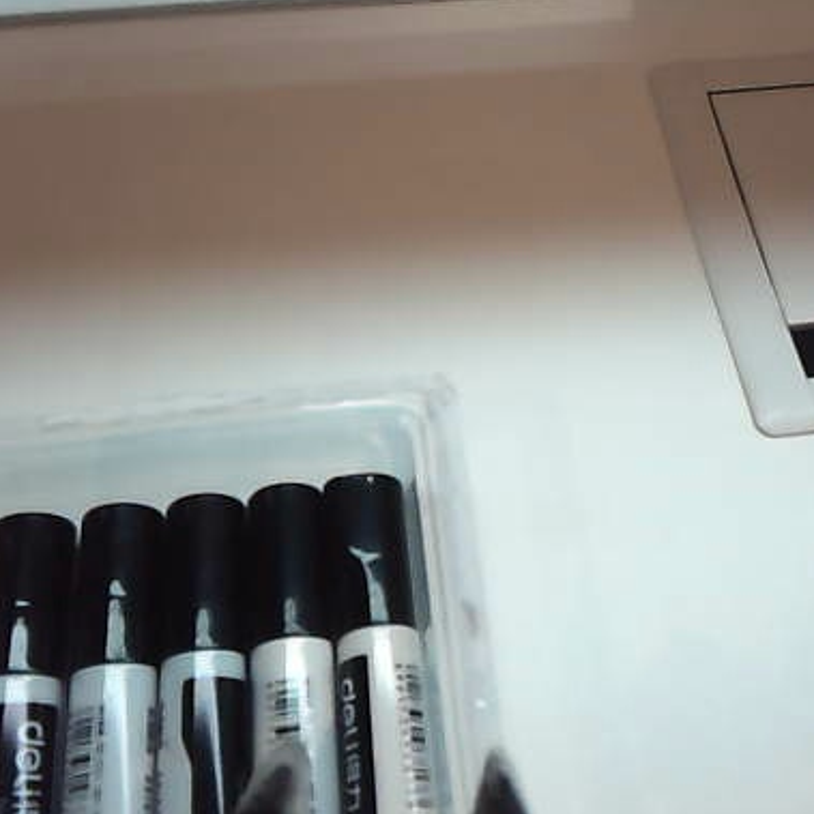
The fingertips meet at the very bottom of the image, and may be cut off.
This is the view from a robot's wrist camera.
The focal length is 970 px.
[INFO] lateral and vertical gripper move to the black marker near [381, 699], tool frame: left by 0.9 cm and down by 4.7 cm
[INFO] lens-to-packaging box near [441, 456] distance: 20.3 cm
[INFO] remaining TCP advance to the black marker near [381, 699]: 5.9 cm
